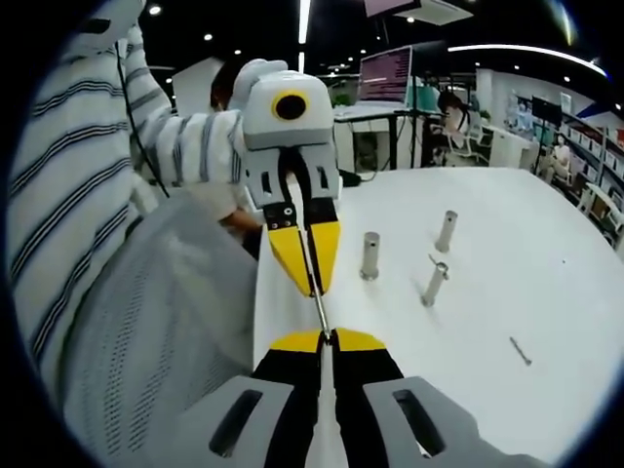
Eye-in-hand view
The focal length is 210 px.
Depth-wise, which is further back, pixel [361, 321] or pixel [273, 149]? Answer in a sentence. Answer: Pixel [361, 321] is further away.
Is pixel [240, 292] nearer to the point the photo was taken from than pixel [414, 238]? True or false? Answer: True.
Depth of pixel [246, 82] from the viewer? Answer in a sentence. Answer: It's roughly 12.5 centimetres from the lens.
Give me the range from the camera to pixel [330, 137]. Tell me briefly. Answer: About 16.9 centimetres from the camera.
